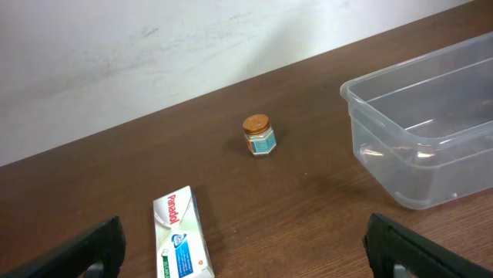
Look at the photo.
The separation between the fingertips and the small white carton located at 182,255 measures 0.185 metres.
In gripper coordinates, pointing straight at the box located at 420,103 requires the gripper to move down.
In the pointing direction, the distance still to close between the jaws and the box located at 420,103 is 0.243 metres.
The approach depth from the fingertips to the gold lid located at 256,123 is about 0.270 metres.
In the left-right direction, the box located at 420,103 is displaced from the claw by 0.227 metres to the right.
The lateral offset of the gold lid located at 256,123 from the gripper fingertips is 0.013 metres to the right.
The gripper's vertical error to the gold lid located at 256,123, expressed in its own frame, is 0.069 metres down.
